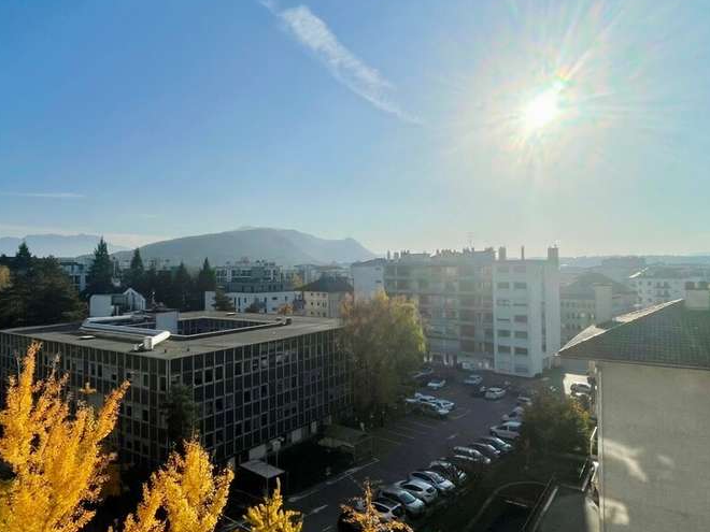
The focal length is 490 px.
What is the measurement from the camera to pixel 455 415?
37.1 meters

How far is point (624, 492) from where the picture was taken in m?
14.6

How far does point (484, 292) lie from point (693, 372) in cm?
4174

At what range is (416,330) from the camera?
35.9 meters

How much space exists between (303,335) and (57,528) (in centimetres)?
2392

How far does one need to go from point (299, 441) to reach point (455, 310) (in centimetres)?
3244

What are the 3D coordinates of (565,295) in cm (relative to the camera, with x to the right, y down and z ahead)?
(2806, 404, 6920)

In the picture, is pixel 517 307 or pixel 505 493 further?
pixel 517 307

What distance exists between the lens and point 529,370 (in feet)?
166

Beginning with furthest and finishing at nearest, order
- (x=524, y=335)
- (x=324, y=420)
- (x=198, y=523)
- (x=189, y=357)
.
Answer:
(x=524, y=335)
(x=324, y=420)
(x=189, y=357)
(x=198, y=523)

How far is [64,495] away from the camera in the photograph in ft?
19.9

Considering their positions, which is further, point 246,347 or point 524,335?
point 524,335

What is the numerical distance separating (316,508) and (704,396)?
15.7 metres

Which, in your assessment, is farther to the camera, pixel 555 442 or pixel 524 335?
pixel 524 335

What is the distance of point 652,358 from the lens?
14.2m

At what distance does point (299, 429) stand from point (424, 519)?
10064 mm

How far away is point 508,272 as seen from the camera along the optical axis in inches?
2076

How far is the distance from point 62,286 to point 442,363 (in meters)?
41.4

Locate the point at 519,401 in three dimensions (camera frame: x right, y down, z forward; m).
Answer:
(13.06, 11.05, 41.03)

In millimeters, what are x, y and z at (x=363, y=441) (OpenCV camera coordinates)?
(368, 10816, 30134)

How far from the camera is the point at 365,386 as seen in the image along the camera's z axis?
1313 inches

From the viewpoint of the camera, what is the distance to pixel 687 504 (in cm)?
1389

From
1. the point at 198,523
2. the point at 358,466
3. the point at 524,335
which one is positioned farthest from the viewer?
the point at 524,335
